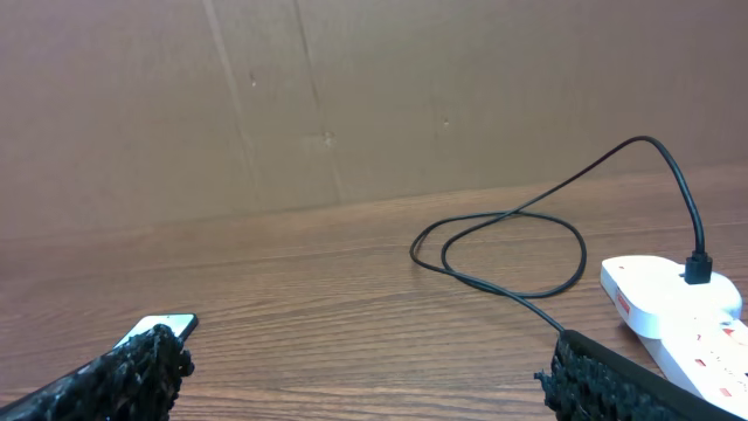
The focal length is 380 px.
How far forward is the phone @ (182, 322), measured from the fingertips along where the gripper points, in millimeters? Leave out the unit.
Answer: 253
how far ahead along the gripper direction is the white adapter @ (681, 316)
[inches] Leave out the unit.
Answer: 5.2
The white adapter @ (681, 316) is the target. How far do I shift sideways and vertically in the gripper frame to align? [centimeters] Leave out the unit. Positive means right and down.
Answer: +21.0, +10.1
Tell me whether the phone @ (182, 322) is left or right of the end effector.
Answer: left
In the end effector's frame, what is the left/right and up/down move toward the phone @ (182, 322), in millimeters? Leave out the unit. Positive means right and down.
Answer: -210, +215
